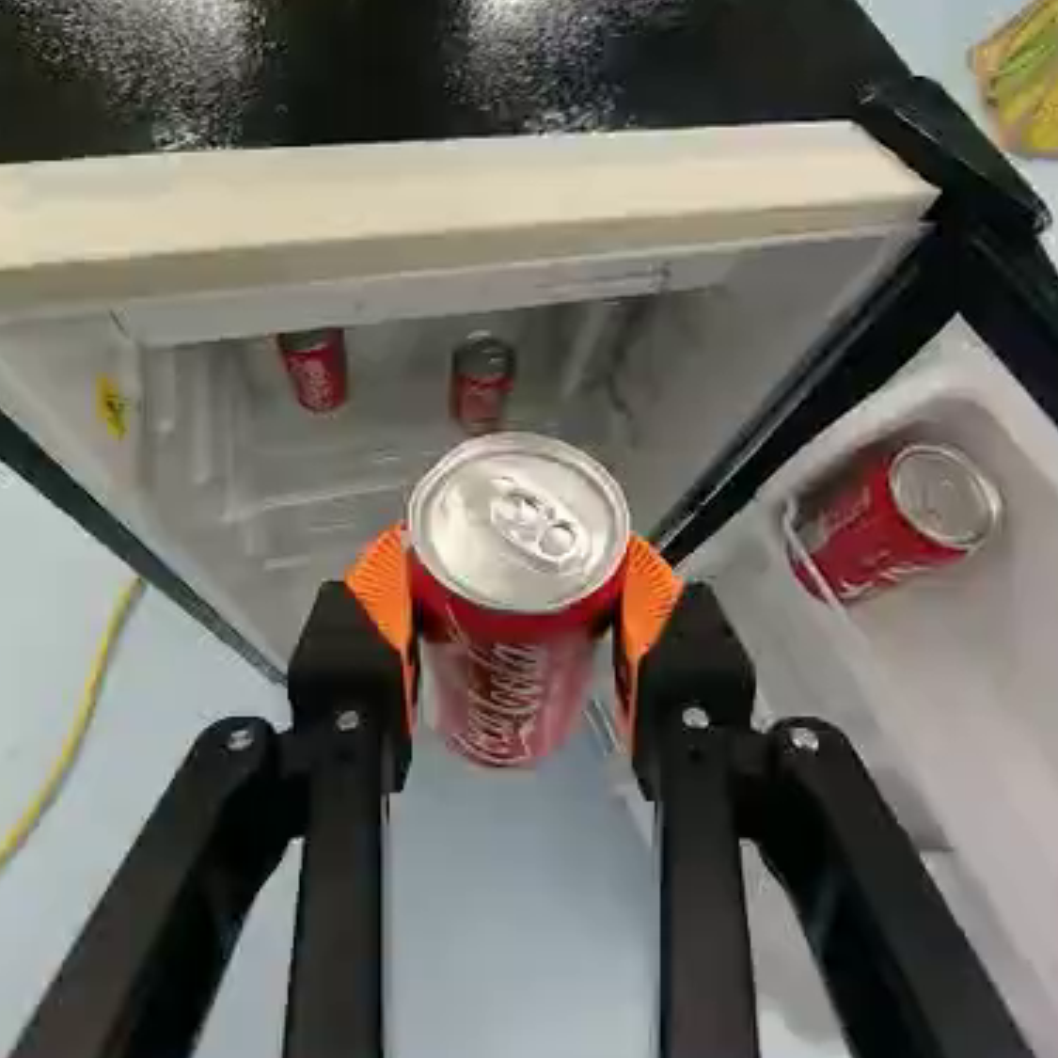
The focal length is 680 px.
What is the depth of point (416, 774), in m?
0.881
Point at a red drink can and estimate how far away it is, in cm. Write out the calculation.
Position in the image: (520, 517)
Edges: (416, 599), (616, 599)
Size in the image = 616 − 416 = 200 px
Physical size ≈ 5.0 cm
Distance from the camera = focal length × physical size ÷ size in the image = 680 × 5.0 ÷ 200 = 17.0 cm
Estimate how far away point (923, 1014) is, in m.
0.081
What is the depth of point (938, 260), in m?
0.320
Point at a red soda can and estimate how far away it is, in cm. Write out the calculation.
Position in the image: (915, 509)
Edges: (866, 456), (913, 574)
Size in the image = √((913 − 866)² + (574 − 456)²) = 127 px
Physical size ≈ 6.2 cm
Distance from the camera = focal length × physical size ÷ size in the image = 680 × 6.2 ÷ 127 = 33.2 cm
